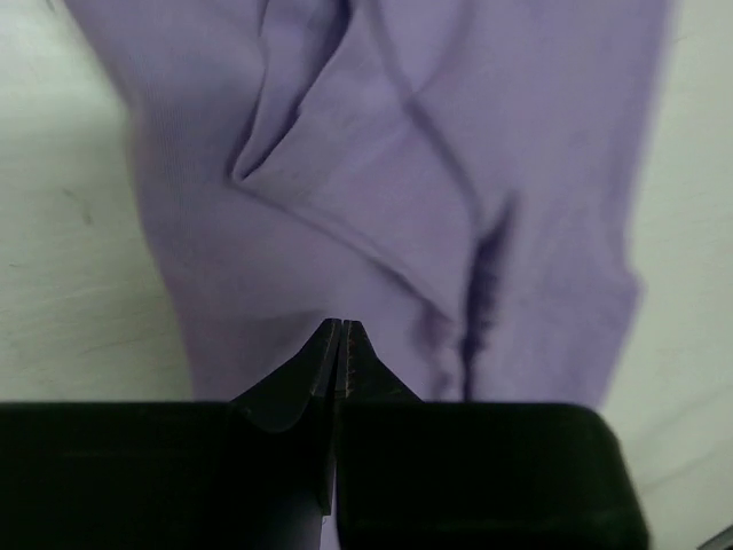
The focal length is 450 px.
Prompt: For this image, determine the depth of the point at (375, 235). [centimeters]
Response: roughly 16.9cm

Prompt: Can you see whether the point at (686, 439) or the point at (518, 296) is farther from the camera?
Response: the point at (686, 439)

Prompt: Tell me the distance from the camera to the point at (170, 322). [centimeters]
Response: roughly 14.9cm

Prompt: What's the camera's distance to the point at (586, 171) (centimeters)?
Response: roughly 20.5cm

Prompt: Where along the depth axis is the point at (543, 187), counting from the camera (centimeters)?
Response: roughly 19.7cm

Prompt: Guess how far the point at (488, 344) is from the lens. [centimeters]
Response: roughly 21.9cm

